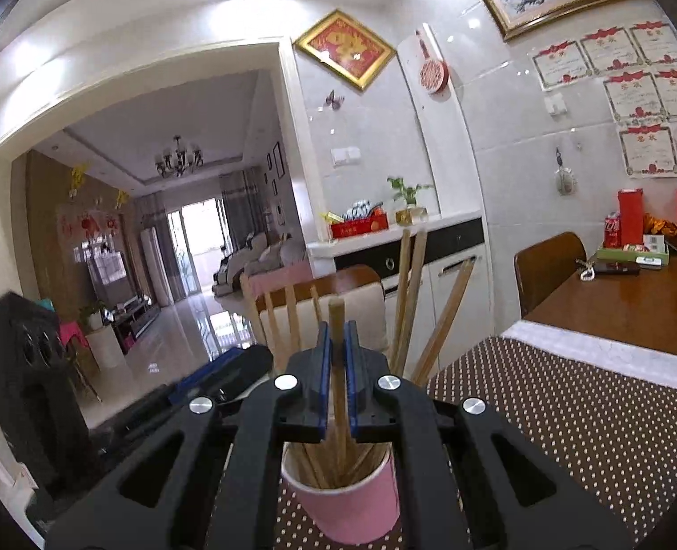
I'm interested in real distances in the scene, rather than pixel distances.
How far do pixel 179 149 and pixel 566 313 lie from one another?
14.167 ft

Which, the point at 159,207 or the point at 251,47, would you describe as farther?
the point at 159,207

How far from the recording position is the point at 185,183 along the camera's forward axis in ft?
15.66

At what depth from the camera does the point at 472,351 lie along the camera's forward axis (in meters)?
0.41

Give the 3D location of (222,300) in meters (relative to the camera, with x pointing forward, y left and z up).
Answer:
(4.392, 1.967, -0.453)

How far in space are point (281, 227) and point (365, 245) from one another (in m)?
3.91

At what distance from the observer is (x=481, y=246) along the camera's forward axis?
1.34 m

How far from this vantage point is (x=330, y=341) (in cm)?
11.8

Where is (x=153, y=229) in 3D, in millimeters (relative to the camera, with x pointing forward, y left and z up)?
(4471, 3656, 845)

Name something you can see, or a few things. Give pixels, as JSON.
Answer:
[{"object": "dotted brown placemat", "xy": [558, 399]}]

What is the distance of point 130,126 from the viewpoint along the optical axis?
7.306 feet

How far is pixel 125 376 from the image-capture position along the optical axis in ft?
6.75

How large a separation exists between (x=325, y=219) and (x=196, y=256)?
15.494 ft

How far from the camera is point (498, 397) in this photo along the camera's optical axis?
291 mm

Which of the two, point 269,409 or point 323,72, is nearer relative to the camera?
point 269,409

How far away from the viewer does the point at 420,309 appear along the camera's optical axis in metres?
1.22

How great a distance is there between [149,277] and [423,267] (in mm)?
5260
